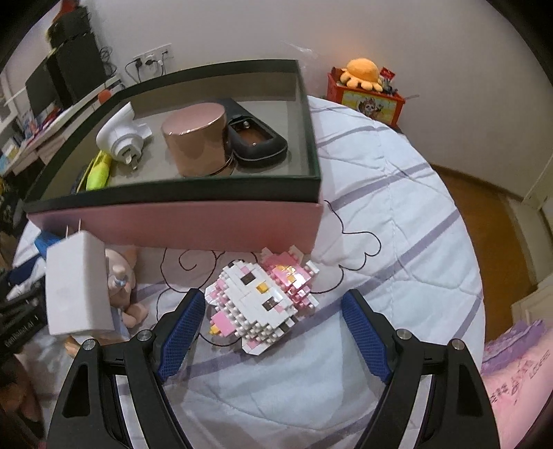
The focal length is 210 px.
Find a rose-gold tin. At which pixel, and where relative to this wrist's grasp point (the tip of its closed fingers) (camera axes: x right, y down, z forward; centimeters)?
(195,138), offset (-4.9, -9.8, -1.2)

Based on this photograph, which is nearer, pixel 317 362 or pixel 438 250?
pixel 317 362

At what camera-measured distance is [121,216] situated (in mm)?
103

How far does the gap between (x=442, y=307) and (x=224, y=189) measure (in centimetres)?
14.9

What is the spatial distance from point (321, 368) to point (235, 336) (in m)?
0.049

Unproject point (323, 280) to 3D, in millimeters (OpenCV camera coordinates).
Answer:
(29, 25, 119)

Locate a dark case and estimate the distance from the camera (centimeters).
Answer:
(254, 136), 17.1 centimeters

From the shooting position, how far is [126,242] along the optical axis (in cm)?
13.0

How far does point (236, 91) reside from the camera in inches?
9.22

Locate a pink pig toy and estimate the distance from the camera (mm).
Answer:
[123, 276], 89 mm

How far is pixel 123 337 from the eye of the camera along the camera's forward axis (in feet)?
0.286

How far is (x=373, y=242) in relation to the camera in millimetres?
130

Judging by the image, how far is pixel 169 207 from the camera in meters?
0.096

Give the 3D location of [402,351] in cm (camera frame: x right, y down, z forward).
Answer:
(4.9, 4.3, 6.1)

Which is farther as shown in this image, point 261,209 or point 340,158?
point 340,158

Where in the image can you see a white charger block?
[78,287]

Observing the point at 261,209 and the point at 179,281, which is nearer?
the point at 261,209

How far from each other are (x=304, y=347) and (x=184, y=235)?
92 mm

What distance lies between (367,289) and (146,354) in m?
0.117

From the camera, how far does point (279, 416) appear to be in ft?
0.261

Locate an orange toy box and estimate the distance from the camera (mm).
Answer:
[366,93], 666 mm

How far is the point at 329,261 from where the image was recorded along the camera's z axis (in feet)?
0.410
